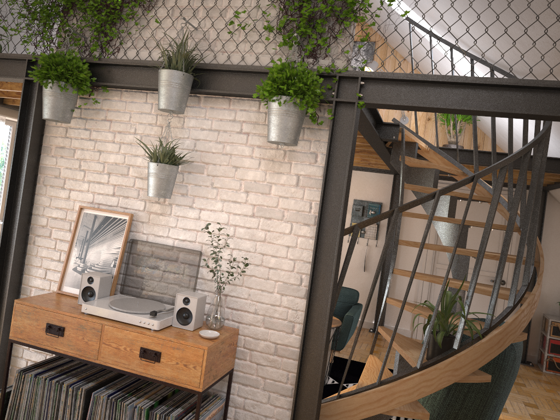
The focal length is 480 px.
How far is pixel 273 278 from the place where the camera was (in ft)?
9.40

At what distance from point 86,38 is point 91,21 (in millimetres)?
185

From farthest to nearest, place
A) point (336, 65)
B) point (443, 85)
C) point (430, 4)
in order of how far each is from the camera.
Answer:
point (430, 4), point (336, 65), point (443, 85)

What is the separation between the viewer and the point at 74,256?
318 cm

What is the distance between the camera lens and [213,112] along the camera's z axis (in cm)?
305

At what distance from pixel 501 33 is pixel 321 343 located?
2796mm

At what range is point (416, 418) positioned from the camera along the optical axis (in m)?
2.78

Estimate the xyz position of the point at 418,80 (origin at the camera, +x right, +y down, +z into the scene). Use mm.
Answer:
(742, -584, 2604)

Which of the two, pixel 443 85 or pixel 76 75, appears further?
pixel 76 75

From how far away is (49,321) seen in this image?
2.77 meters

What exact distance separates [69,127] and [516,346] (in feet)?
12.3

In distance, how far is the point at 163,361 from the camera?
2541 millimetres

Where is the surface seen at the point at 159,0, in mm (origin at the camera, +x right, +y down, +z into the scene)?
(-799, -1254, 3212)

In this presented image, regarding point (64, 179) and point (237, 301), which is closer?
point (237, 301)

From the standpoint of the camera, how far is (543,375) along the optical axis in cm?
612

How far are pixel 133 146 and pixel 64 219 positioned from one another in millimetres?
721

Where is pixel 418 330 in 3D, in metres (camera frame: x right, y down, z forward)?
(2.01, 2.05, 7.07)

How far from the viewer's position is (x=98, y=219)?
3.20 metres

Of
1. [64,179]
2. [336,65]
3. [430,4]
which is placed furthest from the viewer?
[430,4]

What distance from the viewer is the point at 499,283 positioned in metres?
2.96

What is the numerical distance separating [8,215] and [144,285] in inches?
46.1

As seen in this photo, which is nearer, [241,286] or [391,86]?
[391,86]

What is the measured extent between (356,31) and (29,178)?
5667mm
